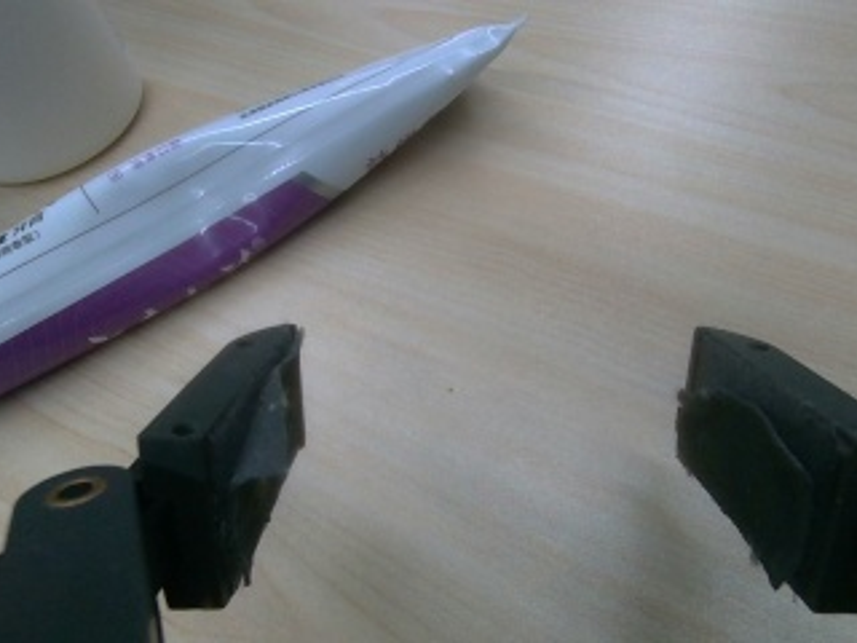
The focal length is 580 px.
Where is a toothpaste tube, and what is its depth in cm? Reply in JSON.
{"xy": [140, 237], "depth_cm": 14.4}
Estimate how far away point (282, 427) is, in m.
0.084
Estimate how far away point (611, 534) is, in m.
0.116
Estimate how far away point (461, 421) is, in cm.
13.2
